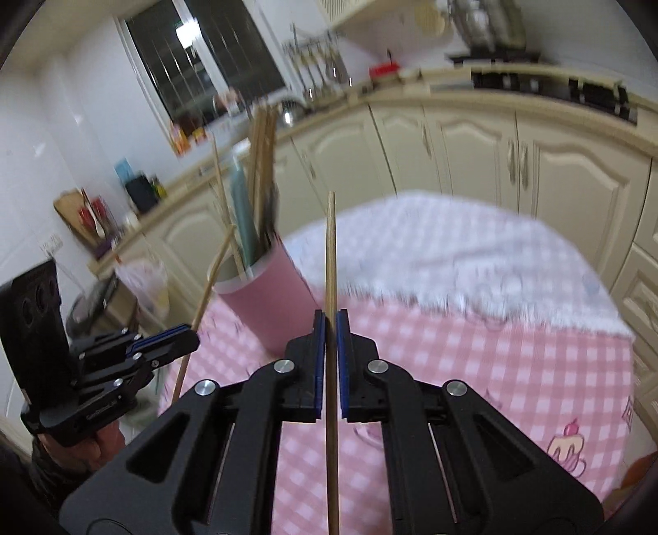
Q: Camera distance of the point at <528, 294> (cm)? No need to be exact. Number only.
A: 20
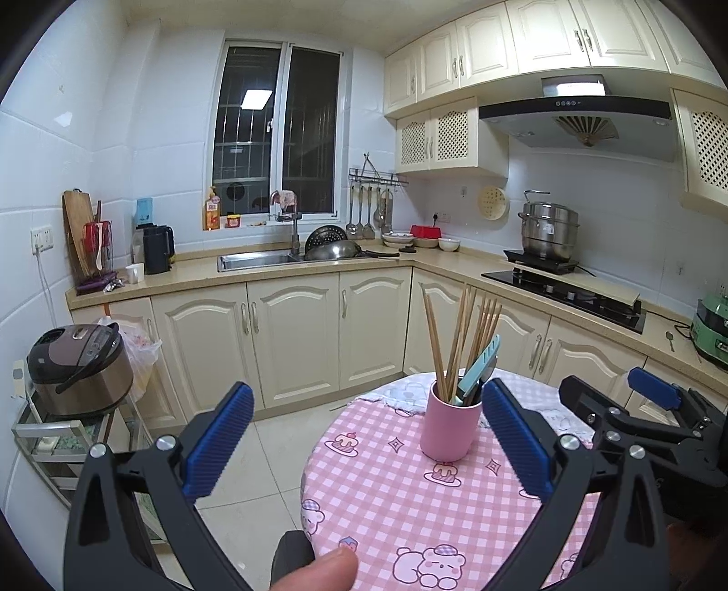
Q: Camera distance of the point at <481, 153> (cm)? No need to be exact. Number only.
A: 126
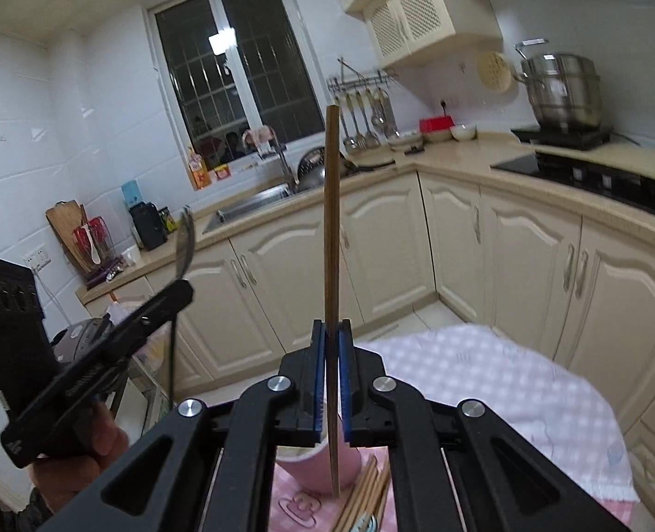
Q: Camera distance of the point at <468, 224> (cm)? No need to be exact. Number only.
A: 98
